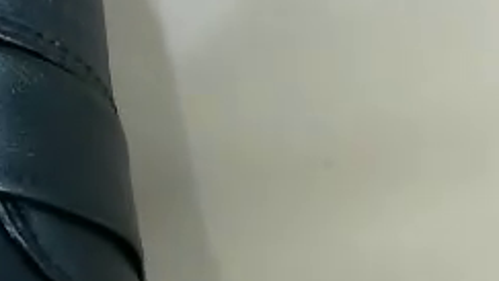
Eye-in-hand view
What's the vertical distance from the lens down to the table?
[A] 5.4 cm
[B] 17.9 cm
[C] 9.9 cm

[B] 17.9 cm

